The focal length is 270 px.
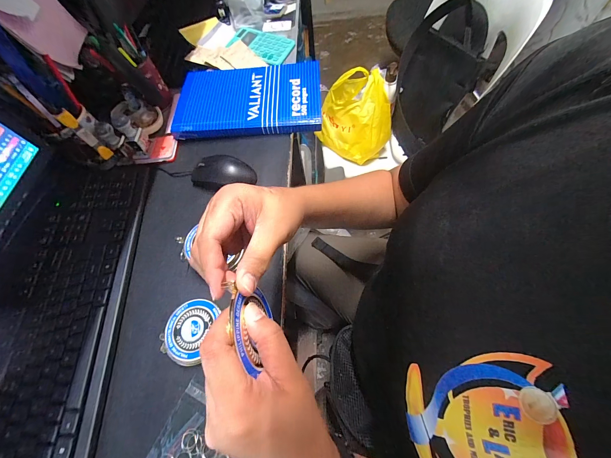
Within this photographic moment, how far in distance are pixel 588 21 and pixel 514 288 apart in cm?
127.0

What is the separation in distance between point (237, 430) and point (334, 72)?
73.53 inches

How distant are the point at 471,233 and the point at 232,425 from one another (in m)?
0.204

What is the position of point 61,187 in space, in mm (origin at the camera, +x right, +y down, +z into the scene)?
(-422, -72, 461)

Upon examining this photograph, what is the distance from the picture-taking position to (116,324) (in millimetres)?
364

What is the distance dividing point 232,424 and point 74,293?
361mm

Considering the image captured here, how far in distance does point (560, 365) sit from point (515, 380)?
0.024 metres

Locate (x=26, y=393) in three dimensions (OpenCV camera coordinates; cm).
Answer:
(-33.0, 19.4, 31.4)

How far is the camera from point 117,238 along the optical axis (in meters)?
0.417

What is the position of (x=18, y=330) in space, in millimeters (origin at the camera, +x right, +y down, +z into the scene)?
(-371, 131, 344)

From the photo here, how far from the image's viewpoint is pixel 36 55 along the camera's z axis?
414 millimetres

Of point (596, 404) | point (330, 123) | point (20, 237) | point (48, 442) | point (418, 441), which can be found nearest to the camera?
point (596, 404)

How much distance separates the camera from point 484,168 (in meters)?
0.209

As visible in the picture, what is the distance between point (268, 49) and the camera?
2.043 feet

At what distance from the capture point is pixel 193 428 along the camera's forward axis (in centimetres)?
30.0

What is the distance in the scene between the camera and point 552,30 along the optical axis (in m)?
0.930

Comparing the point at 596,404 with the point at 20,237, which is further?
the point at 20,237

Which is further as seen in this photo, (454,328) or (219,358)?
(454,328)

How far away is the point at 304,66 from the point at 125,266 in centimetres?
49.2

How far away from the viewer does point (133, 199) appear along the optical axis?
1.502 feet

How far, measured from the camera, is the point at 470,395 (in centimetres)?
16.7

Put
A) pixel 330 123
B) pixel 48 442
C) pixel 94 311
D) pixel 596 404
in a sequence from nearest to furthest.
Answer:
pixel 596 404 → pixel 48 442 → pixel 94 311 → pixel 330 123

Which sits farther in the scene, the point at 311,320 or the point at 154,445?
the point at 311,320
